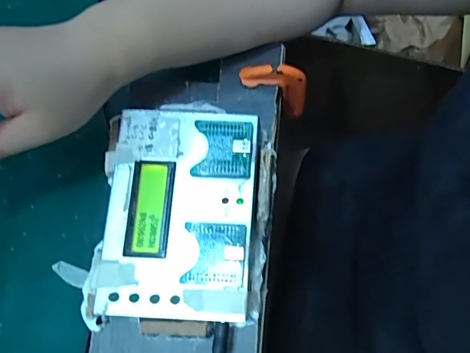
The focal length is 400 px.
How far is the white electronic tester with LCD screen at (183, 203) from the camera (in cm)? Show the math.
Edge pixels: (172, 108), (172, 319)
Real size ≈ 14.9 cm
Apparent size = 319 − 108 = 211 px
Depth = focal length × real size ÷ apparent size = 400 × 14.9 ÷ 211 = 28.2 cm
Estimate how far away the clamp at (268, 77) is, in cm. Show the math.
Edge pixels: (240, 69), (303, 110)
Real size ≈ 6.3 cm
Apparent size = √((303 − 240)² + (110 − 69)²) = 75 px
Depth = focal length × real size ÷ apparent size = 400 × 6.3 ÷ 75 = 33.6 cm
